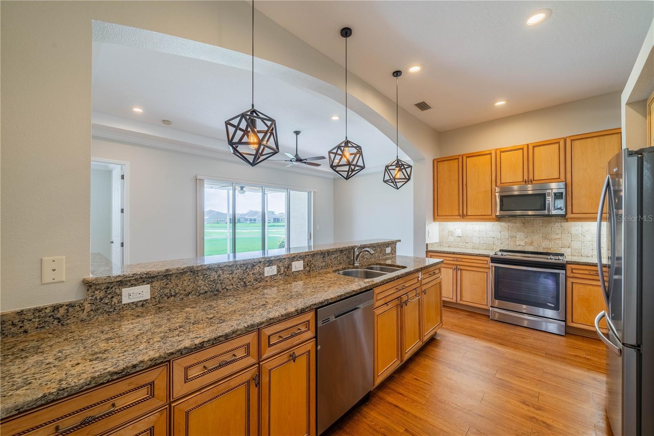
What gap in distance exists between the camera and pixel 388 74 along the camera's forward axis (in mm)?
2832

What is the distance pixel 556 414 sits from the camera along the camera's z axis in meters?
1.90

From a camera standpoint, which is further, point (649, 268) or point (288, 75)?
point (288, 75)

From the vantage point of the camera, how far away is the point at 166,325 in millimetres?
1259

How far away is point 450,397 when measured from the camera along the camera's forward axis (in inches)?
82.4

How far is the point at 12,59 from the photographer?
1149 mm

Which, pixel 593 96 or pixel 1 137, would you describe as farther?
pixel 593 96

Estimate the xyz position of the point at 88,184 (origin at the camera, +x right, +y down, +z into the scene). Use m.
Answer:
(-1.21, -0.17, 1.35)

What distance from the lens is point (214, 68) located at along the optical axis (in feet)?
8.83

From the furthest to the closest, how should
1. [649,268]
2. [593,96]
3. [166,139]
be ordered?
[166,139]
[593,96]
[649,268]

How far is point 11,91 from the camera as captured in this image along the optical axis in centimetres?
115

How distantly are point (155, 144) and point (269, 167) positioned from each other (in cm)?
230

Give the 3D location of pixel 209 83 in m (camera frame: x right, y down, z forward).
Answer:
(-1.33, -1.52, 2.98)

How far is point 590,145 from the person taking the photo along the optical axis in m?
3.23

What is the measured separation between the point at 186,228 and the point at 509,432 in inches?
199

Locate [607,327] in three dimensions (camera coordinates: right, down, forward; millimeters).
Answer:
(1870, 727, 1768)

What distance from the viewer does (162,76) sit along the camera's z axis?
2816mm

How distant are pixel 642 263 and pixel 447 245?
3299mm

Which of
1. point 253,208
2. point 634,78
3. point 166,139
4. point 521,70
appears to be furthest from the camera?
point 253,208

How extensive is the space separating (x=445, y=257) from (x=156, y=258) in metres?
4.73

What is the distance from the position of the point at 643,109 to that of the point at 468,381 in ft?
8.72

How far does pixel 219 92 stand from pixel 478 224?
4.26 m

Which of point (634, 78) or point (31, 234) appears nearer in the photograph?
point (31, 234)
